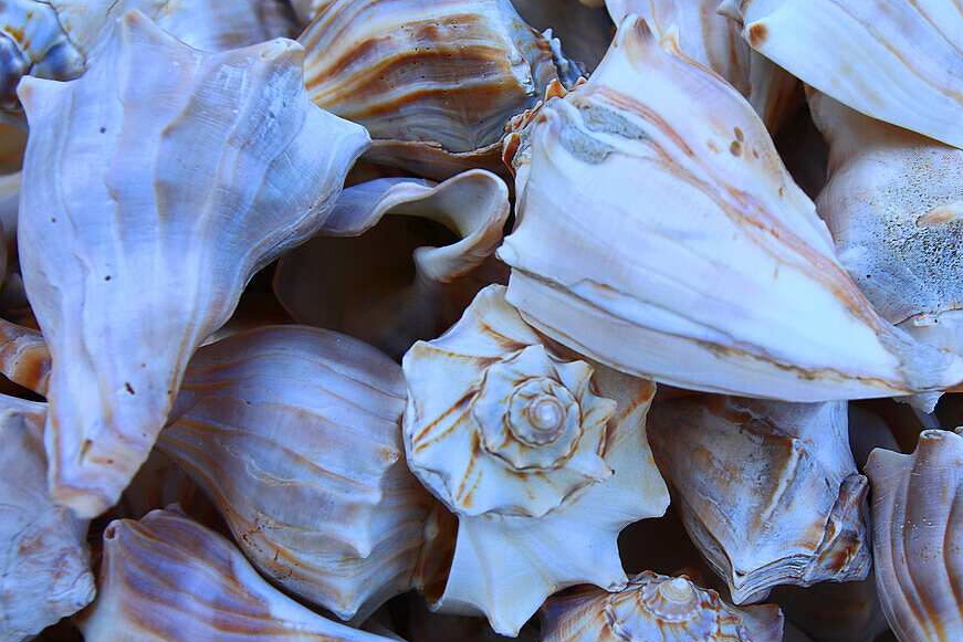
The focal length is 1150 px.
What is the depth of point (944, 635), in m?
0.316
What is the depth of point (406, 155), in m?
0.361
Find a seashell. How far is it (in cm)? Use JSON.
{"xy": [157, 229], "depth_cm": 28.6}
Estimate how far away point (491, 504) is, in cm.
29.6
